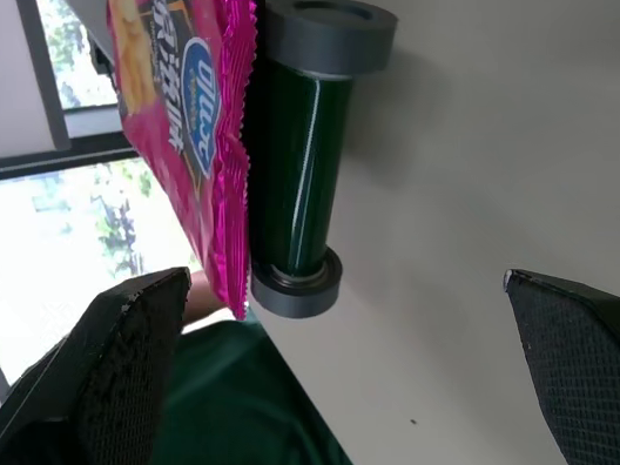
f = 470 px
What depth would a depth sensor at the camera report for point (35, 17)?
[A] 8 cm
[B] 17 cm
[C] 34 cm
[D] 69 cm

[D]

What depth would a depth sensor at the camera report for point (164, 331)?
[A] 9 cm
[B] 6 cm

[A]

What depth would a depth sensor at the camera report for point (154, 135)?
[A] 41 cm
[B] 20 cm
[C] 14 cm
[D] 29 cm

[B]

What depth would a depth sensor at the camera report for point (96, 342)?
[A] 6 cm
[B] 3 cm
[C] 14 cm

[A]

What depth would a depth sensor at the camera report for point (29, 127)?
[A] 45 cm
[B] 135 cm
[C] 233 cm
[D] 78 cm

[D]

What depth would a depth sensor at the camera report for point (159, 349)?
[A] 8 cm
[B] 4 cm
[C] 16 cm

[A]

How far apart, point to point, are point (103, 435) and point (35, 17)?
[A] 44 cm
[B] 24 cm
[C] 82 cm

[C]

